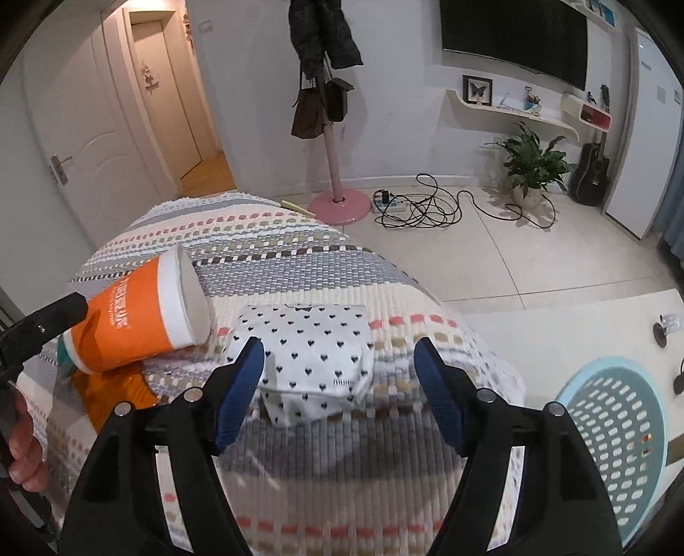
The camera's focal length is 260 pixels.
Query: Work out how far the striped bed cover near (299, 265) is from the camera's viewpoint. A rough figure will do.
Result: 8 inches
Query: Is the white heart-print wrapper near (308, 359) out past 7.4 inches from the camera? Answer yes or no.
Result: No
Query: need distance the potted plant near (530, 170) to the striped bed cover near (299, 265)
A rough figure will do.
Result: 59 inches
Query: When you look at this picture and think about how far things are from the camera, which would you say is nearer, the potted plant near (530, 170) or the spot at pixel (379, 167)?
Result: The potted plant near (530, 170)
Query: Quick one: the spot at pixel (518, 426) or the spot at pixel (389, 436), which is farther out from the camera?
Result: The spot at pixel (389, 436)
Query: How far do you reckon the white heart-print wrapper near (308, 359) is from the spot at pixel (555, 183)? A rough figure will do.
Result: 86 inches
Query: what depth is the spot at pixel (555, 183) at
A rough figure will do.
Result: 55 inches
